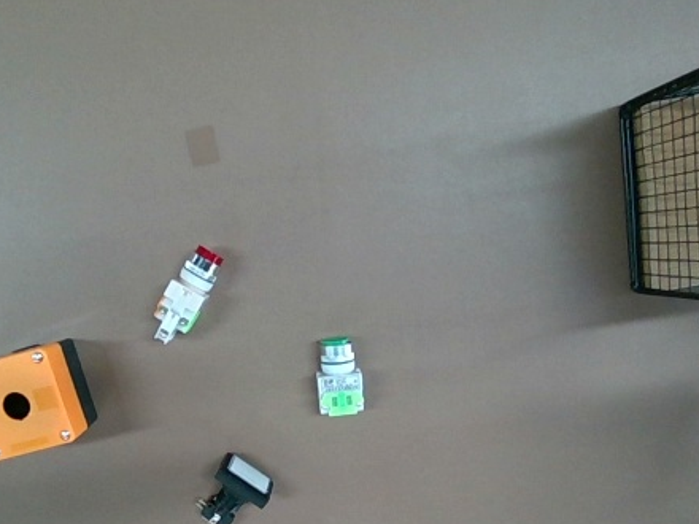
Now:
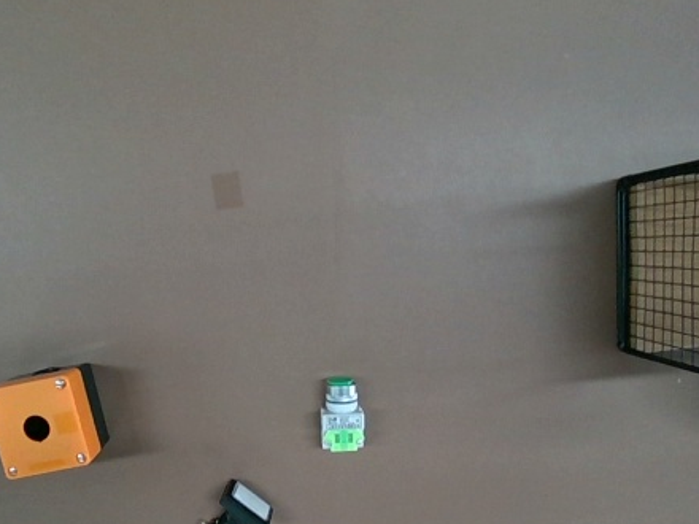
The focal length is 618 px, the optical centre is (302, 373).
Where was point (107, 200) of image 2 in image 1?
[77, 165]
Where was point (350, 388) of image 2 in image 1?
[345, 347]
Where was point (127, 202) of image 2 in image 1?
[99, 165]
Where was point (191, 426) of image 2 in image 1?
[181, 398]
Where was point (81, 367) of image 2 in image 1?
[63, 342]
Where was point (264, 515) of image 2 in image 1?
[264, 488]
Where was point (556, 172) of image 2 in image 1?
[553, 101]
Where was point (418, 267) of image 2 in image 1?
[410, 214]
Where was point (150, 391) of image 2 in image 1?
[136, 364]
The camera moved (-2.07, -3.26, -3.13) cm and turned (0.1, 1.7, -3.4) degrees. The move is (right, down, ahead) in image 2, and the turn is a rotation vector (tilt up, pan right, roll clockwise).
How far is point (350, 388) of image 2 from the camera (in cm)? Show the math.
Same point in image 1: (345, 347)
Lens distortion: small
With the camera's turn undone = (345, 347) rotated by (-0.1, -1.7, 3.4) degrees = (328, 350)
Parallax in y = 350 - 388 = -38 px
Pixels from centre = 350 - 373 = -23 px
Depth = (focal length * move down - pixels from centre * move ahead) / parallax = (618 * (-3.26) - (-23) * (-3.13)) / (-38) = (-2014.68 - 71.99) / (-38) = -2086.67 / (-38) = 54.9 cm
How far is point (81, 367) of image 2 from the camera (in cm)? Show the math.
Same point in image 1: (63, 342)
Lens distortion: small
With the camera's turn undone = (63, 342) rotated by (-0.1, -1.7, 3.4) degrees = (44, 328)
Parallax in y = 328 - 367 = -39 px
Pixels from centre = 328 - 373 = -45 px
Depth = (focal length * move down - pixels from centre * move ahead) / parallax = (618 * (-3.26) - (-45) * (-3.13)) / (-39) = (-2014.68 - 140.85) / (-39) = -2155.53 / (-39) = 55.3 cm
